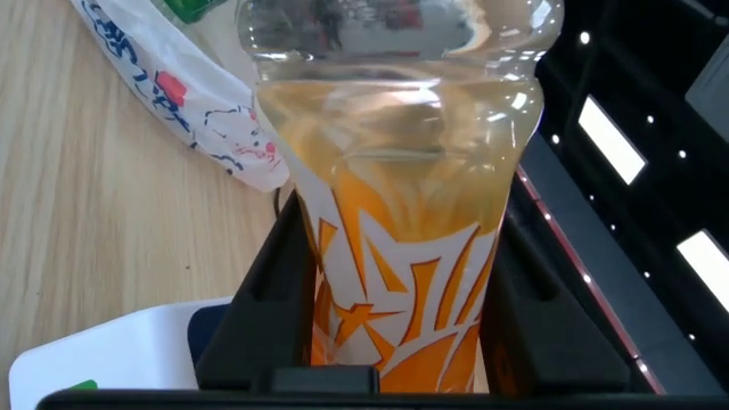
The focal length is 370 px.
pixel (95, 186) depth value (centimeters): 21.6
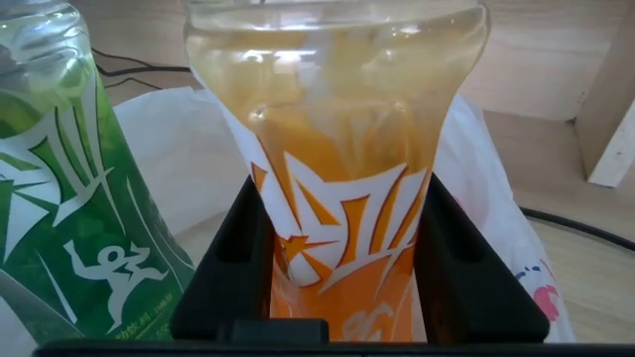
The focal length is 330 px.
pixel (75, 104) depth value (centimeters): 10.1
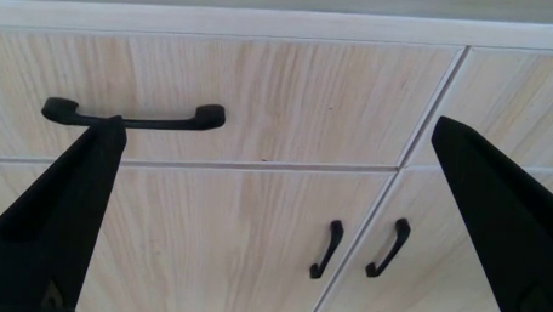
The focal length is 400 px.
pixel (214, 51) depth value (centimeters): 24.9
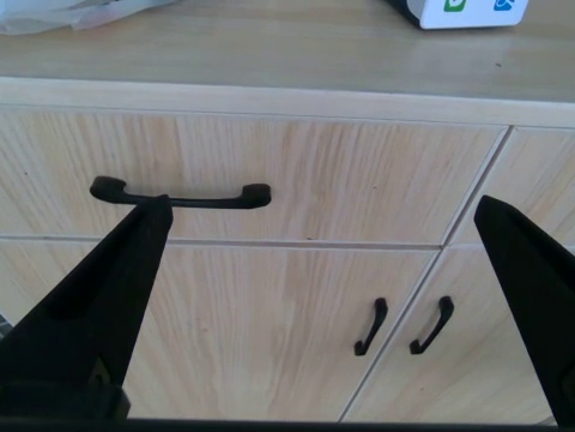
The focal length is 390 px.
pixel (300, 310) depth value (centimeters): 41.6
